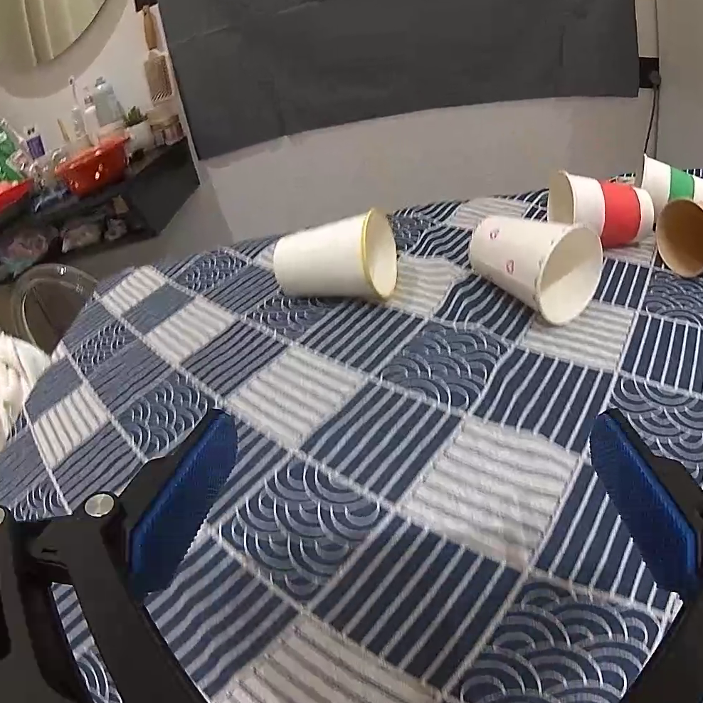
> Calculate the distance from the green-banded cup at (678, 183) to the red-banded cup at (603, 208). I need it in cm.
about 10.9 centimetres
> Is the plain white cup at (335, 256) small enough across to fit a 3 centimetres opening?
no
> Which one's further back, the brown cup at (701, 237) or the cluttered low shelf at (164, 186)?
the cluttered low shelf
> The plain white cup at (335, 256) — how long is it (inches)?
about 4.3 inches
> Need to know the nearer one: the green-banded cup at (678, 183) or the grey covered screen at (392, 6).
the green-banded cup
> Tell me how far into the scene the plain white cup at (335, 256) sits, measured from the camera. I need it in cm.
about 33.5 centimetres
